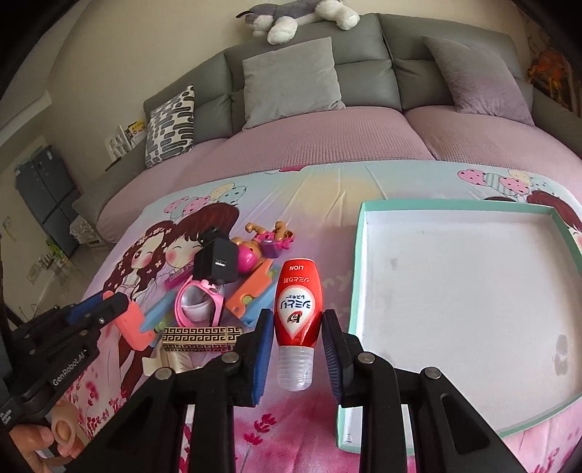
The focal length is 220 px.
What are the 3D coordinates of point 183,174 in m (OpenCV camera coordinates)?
(-0.393, -0.290, 0.683)

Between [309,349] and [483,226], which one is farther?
[483,226]

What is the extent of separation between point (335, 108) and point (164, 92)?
3.739ft

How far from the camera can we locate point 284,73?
650mm

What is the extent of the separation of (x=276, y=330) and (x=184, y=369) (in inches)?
4.98

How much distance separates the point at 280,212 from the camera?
316 mm

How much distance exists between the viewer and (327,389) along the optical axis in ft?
0.501

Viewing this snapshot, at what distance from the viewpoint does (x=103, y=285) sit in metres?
0.338

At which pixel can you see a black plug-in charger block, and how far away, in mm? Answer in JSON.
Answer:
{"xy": [215, 267], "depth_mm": 203}

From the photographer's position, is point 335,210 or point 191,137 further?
point 191,137

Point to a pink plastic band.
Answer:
(198, 298)

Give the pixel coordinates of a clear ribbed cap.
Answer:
(295, 369)

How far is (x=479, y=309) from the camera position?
144 mm

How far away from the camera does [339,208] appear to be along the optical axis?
0.943ft

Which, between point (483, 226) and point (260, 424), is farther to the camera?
point (483, 226)

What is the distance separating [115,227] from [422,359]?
122.7 cm

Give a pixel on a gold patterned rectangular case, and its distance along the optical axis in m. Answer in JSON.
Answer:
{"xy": [202, 337], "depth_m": 0.185}

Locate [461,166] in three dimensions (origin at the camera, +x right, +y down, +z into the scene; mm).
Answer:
(289, -157, 288)

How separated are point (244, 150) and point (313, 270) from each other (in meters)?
0.589

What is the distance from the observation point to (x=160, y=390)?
5.7 cm

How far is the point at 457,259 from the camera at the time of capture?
184mm
